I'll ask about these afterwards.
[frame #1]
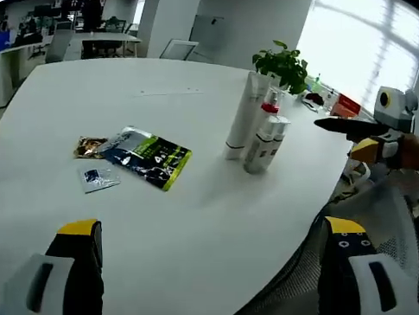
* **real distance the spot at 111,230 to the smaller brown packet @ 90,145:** 18.5 cm.
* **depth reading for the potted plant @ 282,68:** 89.6 cm.
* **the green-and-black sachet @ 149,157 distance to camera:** 32.6 cm.
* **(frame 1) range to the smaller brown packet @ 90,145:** 30.4 cm.
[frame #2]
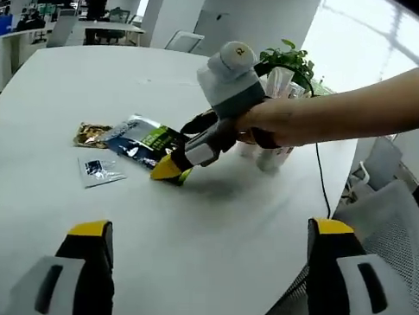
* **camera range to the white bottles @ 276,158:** 33.9 cm.
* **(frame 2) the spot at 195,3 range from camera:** 216.4 cm.
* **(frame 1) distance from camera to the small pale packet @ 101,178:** 26.1 cm.
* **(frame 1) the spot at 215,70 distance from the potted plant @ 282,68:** 44.8 cm.
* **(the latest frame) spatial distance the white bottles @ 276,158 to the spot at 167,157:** 21.1 cm.
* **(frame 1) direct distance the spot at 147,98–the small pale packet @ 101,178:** 35.1 cm.
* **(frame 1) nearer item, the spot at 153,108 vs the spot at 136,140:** The spot at 136,140.
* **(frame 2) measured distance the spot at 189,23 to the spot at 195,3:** 39.3 cm.
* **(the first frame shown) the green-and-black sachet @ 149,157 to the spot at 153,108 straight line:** 21.9 cm.
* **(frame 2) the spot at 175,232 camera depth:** 20.4 cm.
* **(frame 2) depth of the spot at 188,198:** 25.0 cm.
